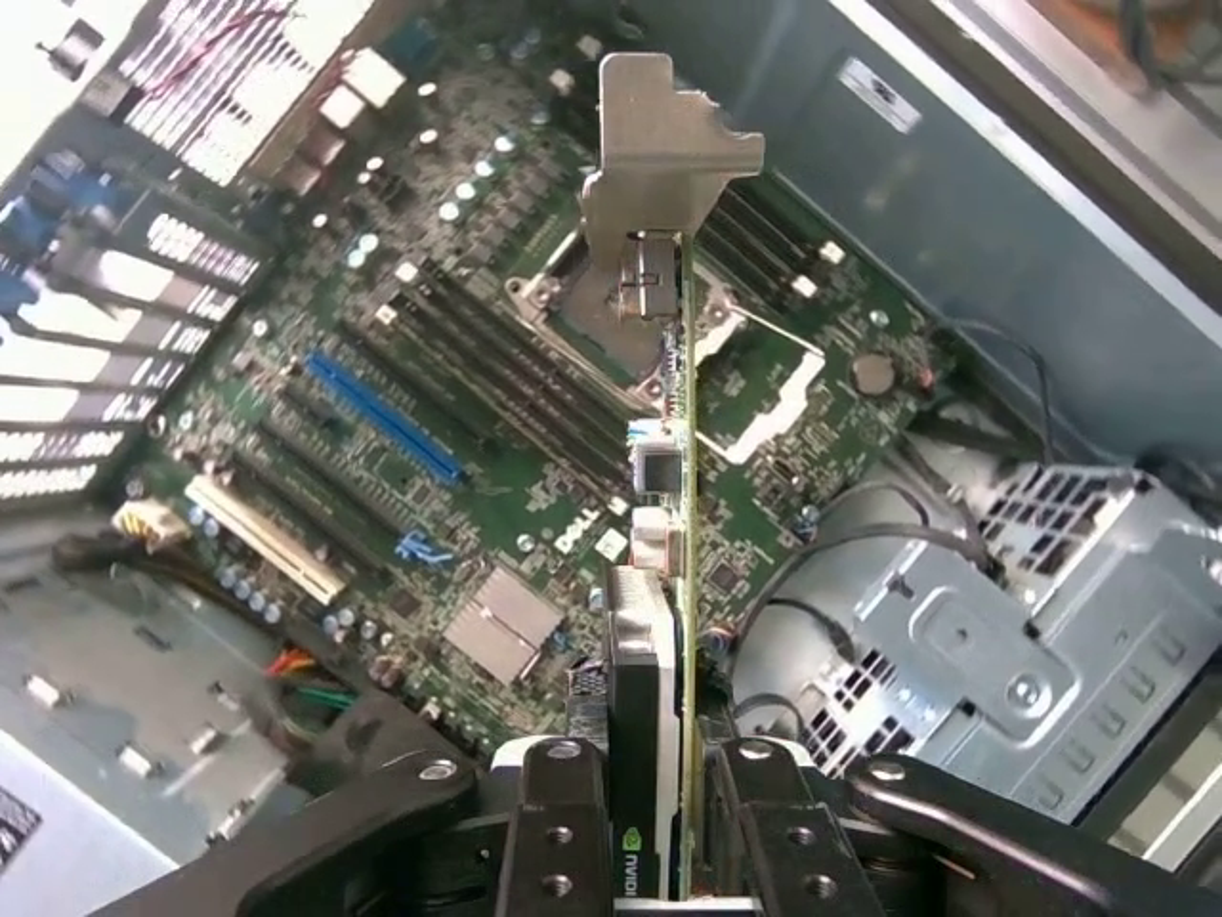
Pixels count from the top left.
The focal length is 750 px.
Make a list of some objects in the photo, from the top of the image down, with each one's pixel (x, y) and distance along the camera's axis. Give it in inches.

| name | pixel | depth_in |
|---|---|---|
| black cable | [1135, 27] | 15.0 |
| black cable | [1035, 358] | 12.9 |
| green motherboard | [436, 392] | 14.2 |
| black cable | [934, 426] | 15.0 |
| black cable | [909, 451] | 15.1 |
| black cable | [1188, 480] | 12.0 |
| black cable | [969, 549] | 12.0 |
| black cable | [73, 553] | 11.9 |
| black cable | [178, 568] | 13.9 |
| black cable | [842, 642] | 15.1 |
| black cable | [760, 700] | 14.4 |

